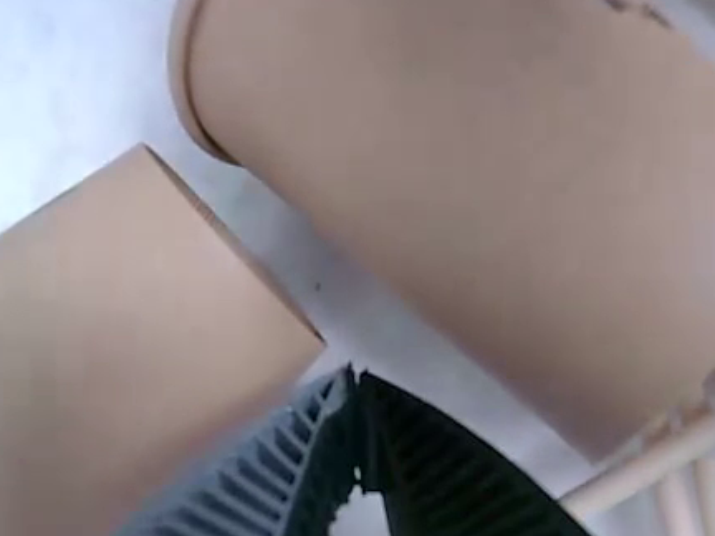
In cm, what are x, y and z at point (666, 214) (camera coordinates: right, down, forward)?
(3.6, -0.6, 8.5)

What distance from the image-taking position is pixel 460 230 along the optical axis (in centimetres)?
9.4

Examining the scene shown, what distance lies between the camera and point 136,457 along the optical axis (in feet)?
0.374

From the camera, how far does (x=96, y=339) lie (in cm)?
11.2

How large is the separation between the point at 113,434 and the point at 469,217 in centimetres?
6.1

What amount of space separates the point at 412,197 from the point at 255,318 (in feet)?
0.115

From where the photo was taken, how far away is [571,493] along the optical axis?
0.130m

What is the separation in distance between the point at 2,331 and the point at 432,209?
6.6cm

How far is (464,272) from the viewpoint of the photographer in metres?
0.096

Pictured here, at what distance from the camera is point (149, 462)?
115 mm

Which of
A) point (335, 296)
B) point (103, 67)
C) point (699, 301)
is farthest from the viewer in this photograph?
point (103, 67)

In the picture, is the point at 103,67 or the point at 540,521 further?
the point at 103,67

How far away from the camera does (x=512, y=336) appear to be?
9.6cm

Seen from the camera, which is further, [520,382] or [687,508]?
[687,508]

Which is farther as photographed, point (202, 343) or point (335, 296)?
point (335, 296)

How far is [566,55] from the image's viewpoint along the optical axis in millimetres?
91

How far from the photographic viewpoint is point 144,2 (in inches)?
7.29

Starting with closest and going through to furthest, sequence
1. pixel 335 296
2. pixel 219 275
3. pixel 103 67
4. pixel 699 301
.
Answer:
pixel 699 301 → pixel 219 275 → pixel 335 296 → pixel 103 67

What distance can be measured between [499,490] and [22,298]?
0.242 ft

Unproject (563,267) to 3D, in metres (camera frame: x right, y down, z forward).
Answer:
(0.025, 0.000, 0.089)

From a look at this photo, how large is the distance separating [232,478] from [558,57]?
6.7 cm

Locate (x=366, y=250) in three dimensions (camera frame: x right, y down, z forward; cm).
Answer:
(0.1, -0.2, 10.6)

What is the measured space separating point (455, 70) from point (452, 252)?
0.023 metres
